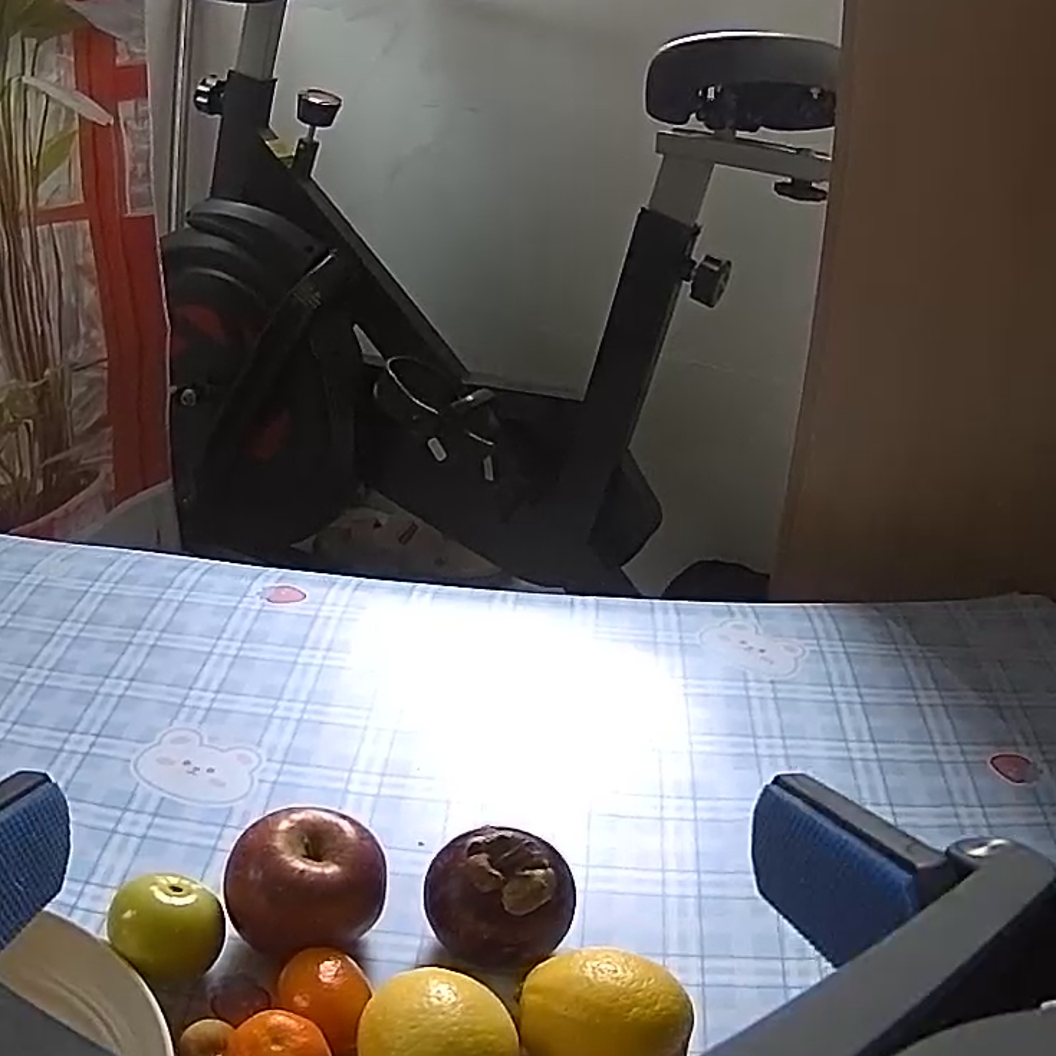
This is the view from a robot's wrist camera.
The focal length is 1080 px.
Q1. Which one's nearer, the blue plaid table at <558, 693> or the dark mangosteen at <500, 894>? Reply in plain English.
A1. Of the dark mangosteen at <500, 894> and the blue plaid table at <558, 693>, the one nearer the lens is the dark mangosteen.

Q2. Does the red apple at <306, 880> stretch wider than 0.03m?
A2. yes

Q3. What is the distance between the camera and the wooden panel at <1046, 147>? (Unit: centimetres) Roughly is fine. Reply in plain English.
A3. In camera coordinates, the wooden panel at <1046, 147> has a depth of 49cm.

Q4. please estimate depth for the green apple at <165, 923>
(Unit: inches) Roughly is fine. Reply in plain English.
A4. Relative to the camera, the green apple at <165, 923> sits at a depth of 15in.

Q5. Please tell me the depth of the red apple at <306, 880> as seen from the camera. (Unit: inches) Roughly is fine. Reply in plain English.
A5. Measured from the camera, the red apple at <306, 880> is 15in away.

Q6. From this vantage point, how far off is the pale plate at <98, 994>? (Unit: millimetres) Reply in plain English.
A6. The estimated depth of the pale plate at <98, 994> from the camera is 360mm.

